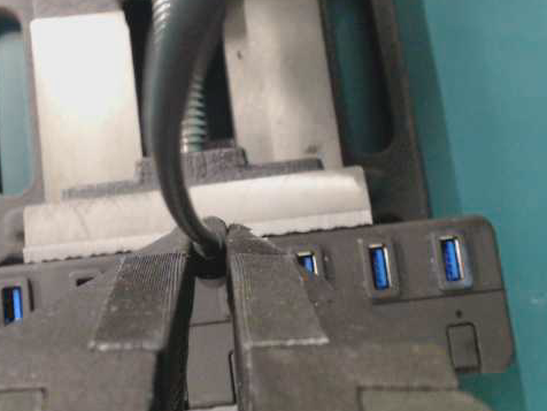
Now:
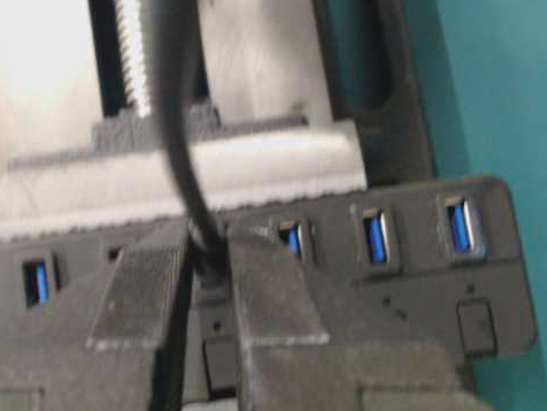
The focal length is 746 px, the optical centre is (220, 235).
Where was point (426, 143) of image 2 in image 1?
[423, 184]
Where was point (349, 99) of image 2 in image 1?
[357, 145]
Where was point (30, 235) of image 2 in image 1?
[82, 255]
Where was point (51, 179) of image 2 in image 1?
[101, 207]
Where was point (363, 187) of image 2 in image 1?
[369, 222]
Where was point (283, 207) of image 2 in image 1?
[300, 237]
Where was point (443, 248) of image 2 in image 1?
[436, 277]
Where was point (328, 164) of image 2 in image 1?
[339, 202]
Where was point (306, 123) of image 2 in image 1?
[321, 165]
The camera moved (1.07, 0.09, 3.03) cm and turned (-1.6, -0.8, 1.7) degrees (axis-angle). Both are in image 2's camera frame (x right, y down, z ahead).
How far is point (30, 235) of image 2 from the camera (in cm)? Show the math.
Same point in image 1: (82, 255)
Lens distortion: small
Without the rotation = (82, 255) rotated by (1.6, 0.8, -1.7) degrees = (93, 238)
Shift in x = 93 − 30 = 63 px
Pixels from centre = 93 − 220 = -127 px
Depth = (focal length × move right − pixels from centre × move ahead) ÷ shift = (746 × 1.07 − (-127) × 3.03) ÷ 63 = (798.22 − (-384.81)) ÷ 63 = 1183.03 ÷ 63 = 18.8 cm
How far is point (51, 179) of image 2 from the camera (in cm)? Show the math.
Same point in image 1: (101, 207)
Lens distortion: small
Without the rotation = (101, 207) rotated by (1.6, 0.8, -1.7) degrees = (110, 190)
Shift in x = 110 − 51 = 59 px
Pixels from centre = 110 − 220 = -110 px
Depth = (focal length × move right − pixels from centre × move ahead) ÷ shift = (746 × 1.07 − (-110) × 3.03) ÷ 59 = (798.22 − (-333.3)) ÷ 59 = 1131.52 ÷ 59 = 19.2 cm
